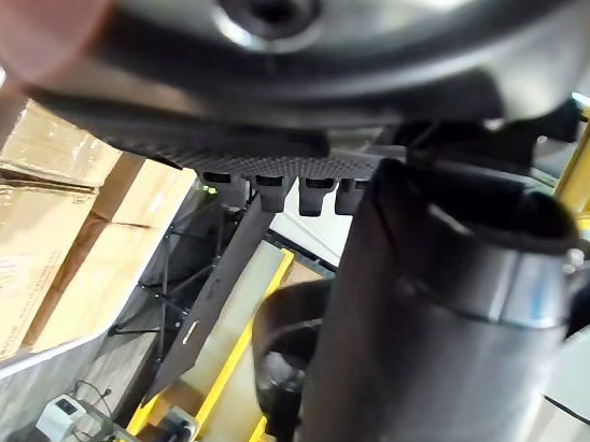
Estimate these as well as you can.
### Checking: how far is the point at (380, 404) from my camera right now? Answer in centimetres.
The depth is 6.2 centimetres.

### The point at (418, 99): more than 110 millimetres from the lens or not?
no

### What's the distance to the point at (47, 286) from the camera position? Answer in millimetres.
I'd say 426 millimetres.

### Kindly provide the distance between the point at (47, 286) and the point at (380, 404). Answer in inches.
Somewhere around 19.7 inches.

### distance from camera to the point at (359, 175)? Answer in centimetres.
Estimated at 9.6 centimetres.

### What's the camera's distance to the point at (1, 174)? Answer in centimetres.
32.7 centimetres.

